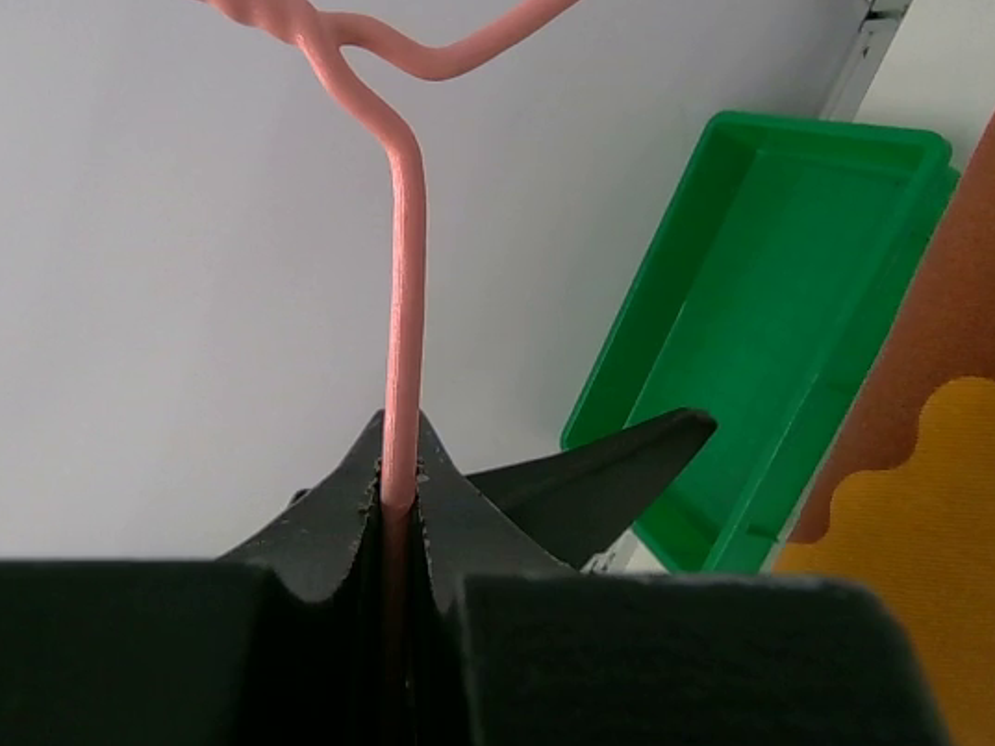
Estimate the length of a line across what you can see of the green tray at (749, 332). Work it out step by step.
Actual size ≈ 36.9 cm
Edges: (648, 547), (846, 122)
Size in the image = √((846 - 648)² + (547 - 122)²) = 469 px
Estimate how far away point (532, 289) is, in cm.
70.2
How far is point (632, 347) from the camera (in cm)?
73.6
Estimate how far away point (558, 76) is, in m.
0.637
